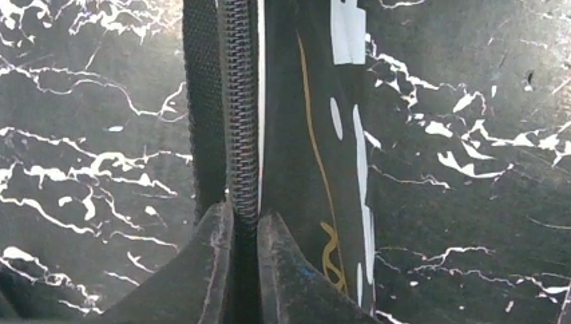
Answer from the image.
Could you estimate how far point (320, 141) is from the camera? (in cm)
About 18.9 cm.

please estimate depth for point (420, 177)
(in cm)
About 34.0 cm.

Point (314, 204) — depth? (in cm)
About 18.1 cm.

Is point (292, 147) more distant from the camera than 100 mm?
Yes.

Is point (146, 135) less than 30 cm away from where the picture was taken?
No.

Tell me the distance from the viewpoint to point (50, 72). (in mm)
About 390 mm.

